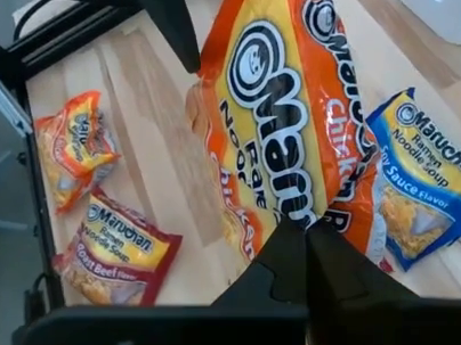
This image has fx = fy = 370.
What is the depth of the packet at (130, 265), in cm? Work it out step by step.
Actual size ≈ 11.4 cm
Edge pixels: (76, 234), (161, 282)
Apparent size = √((161 − 76)² + (282 − 234)²) = 98 px
Distance = focal length × actual size / apparent size = 370 × 11.4 / 98 = 43.0 cm
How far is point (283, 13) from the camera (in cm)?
10.4
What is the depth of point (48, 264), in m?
0.46
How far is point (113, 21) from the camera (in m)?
0.59
